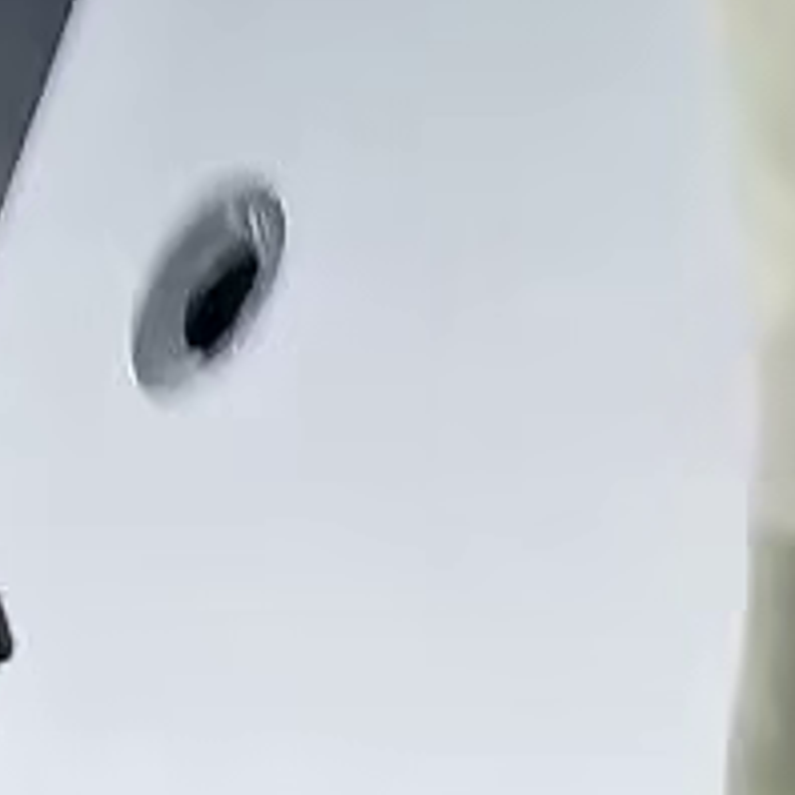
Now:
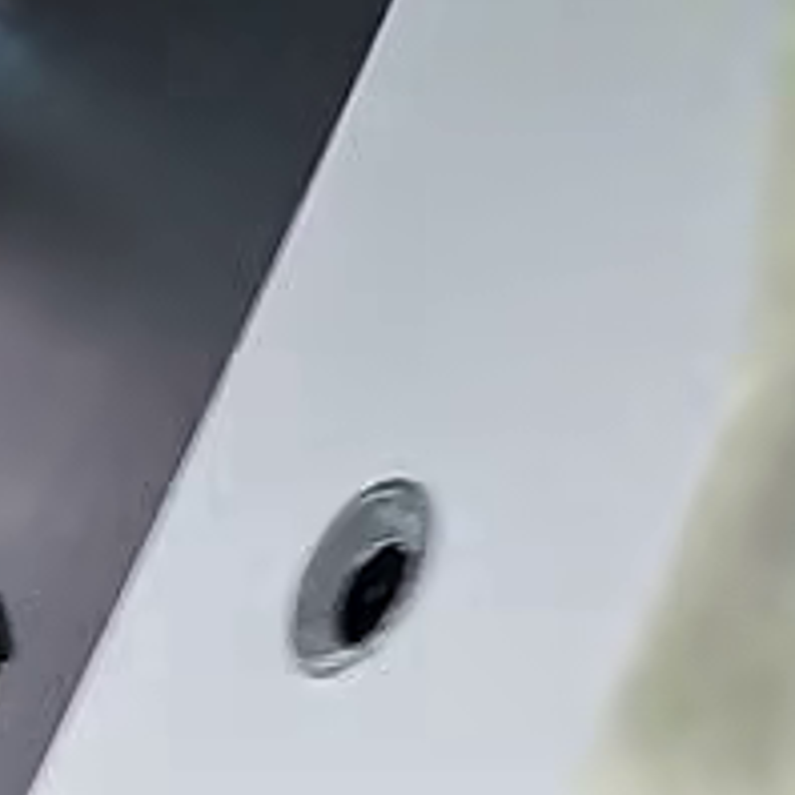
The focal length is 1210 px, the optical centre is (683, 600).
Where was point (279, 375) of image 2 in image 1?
[99, 97]
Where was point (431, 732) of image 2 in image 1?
[296, 416]
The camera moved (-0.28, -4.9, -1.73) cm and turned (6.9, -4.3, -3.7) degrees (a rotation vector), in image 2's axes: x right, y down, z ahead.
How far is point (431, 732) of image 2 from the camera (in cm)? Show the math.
Same point in image 1: (296, 416)
Lens distortion: small
With the camera's turn undone = (296, 416) rotated by (-6.9, 4.3, 3.7) degrees = (405, 544)
Disparity in y = 544 - 732 = -188 px
Pixels from centre = 544 - 600 = -56 px
Depth = (focal length × move down - pixels from centre × move ahead) / disparity = (1210 × (-4.9) - (-56) × (-1.73)) / (-188) = (-5929 - 96.88) / (-188) = -6025.88 / (-188) = 32.1 cm
